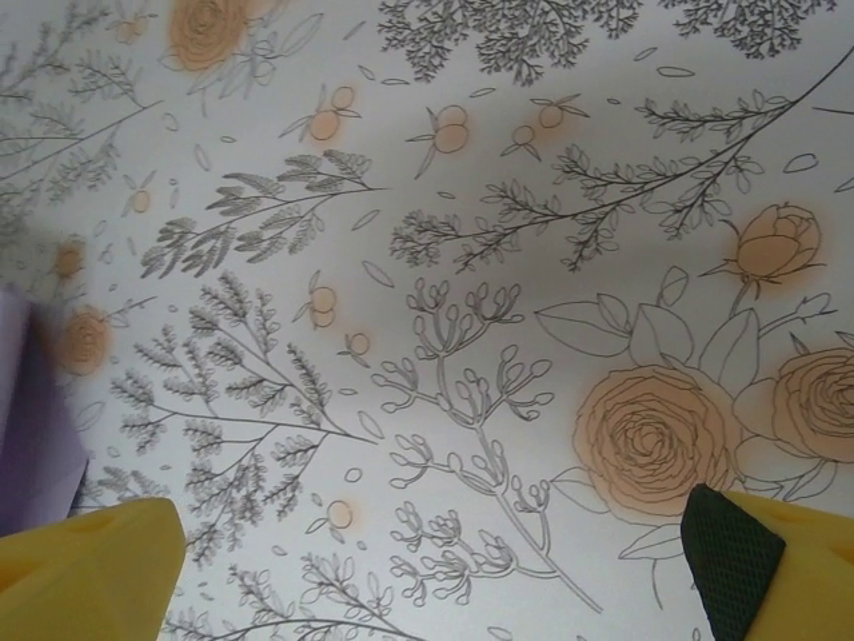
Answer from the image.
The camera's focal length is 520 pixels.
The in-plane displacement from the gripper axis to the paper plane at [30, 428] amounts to 17.9cm left and 6.9cm down.
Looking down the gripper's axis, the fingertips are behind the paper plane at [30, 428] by 11.9cm.
